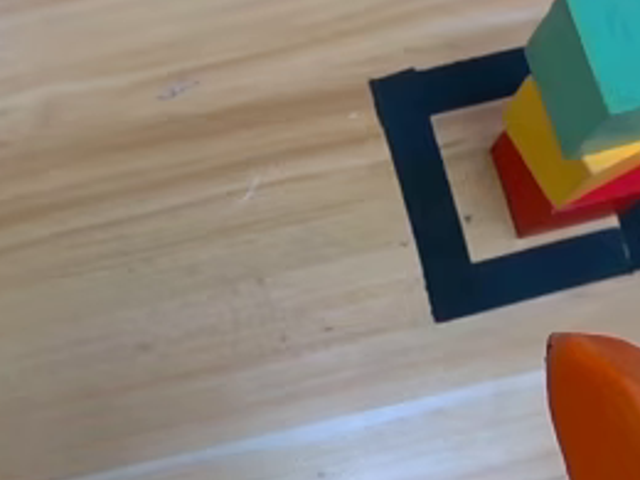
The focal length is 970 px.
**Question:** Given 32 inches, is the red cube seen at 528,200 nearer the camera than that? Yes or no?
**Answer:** Yes.

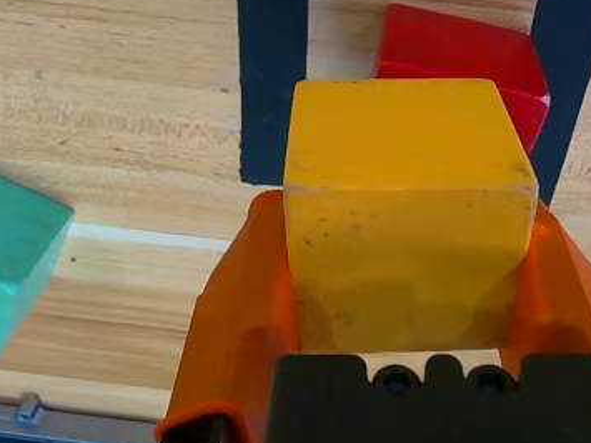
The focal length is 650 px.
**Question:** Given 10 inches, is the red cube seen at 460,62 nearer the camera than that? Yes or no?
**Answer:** Yes.

